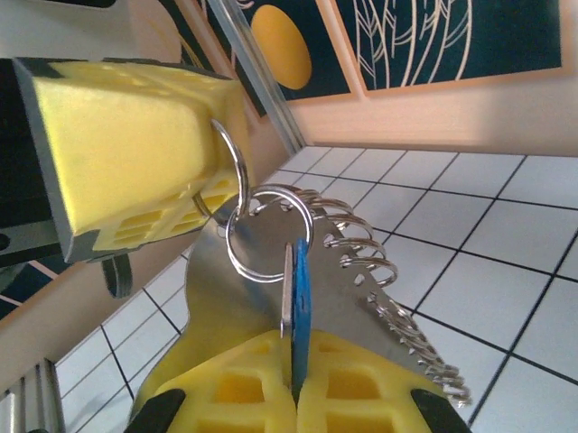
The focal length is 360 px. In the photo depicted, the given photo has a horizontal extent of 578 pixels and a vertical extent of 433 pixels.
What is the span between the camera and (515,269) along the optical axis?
0.380m

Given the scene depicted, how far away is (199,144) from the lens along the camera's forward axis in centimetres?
7.2

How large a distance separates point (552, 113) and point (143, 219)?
56.1 cm

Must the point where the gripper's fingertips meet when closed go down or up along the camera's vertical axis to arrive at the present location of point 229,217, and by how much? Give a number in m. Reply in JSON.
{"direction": "up", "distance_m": 0.035}

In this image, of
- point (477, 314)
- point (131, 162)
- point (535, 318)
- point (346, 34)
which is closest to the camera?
point (131, 162)

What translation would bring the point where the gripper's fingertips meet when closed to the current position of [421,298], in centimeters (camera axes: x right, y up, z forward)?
(15.0, -5.5, 31.3)

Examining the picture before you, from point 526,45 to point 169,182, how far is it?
53.0 centimetres

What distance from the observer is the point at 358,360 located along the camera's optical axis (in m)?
0.073

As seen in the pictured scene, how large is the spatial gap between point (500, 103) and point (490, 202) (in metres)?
0.153

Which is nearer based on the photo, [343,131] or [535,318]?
[535,318]

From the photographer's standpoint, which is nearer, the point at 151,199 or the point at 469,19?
the point at 151,199

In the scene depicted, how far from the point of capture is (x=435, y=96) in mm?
574

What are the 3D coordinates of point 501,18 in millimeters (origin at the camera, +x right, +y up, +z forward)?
(265, 251, 439)

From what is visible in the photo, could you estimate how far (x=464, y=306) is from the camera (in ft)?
1.229

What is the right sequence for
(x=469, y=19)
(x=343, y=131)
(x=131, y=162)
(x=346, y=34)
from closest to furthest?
(x=131, y=162), (x=469, y=19), (x=346, y=34), (x=343, y=131)

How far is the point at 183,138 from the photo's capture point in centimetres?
7.1

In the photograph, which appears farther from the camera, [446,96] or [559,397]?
[446,96]

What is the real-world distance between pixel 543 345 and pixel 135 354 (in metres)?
0.543

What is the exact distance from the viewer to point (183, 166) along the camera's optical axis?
0.238 feet

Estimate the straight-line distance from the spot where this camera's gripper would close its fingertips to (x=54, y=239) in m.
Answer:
0.099

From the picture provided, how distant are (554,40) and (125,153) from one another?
20.75 inches

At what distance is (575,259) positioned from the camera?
0.358m

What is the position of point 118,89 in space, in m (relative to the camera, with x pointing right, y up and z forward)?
(-0.035, 0.027, 0.074)

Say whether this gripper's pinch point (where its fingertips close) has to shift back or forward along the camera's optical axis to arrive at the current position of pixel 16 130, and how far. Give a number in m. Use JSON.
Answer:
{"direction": "forward", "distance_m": 0.020}

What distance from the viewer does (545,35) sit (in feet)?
1.379

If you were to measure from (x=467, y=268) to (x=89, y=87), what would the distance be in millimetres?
425

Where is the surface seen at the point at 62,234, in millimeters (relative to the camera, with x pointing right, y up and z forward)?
(-59, -4, 92)
